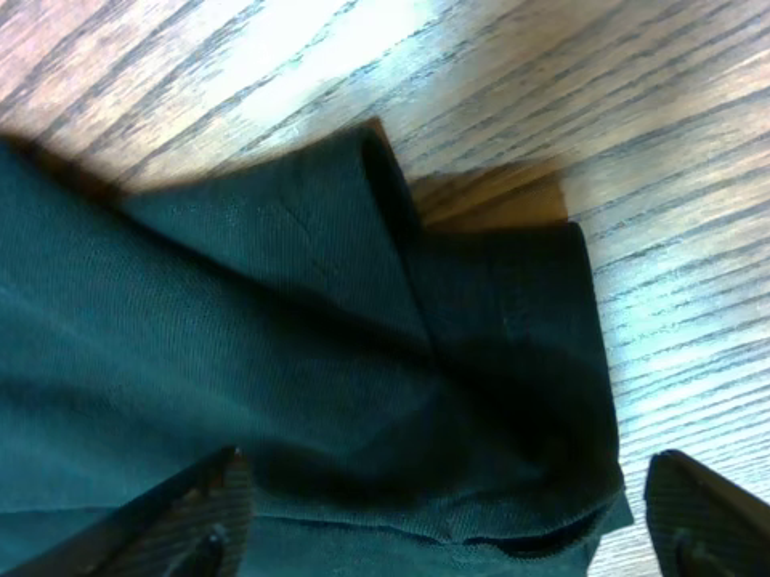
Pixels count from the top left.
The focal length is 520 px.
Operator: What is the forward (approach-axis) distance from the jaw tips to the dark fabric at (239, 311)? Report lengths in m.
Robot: 0.048 metres
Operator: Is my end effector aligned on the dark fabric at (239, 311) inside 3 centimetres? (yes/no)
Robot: no
